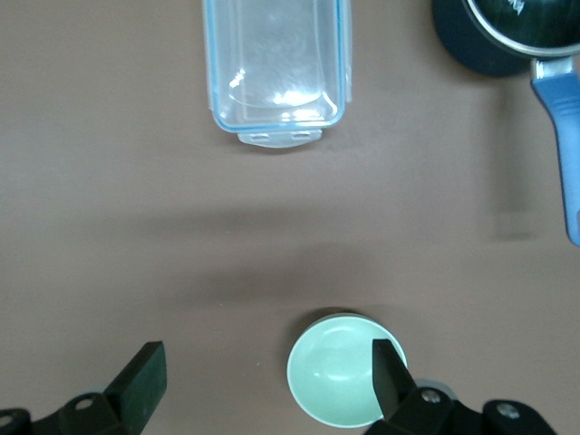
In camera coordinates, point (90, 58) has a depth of 40.9cm.
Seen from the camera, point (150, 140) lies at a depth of 41.9cm.
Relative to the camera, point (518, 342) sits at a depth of 42.9cm.
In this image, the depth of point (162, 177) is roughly 42.4cm.
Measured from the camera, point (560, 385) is 43.3cm away.
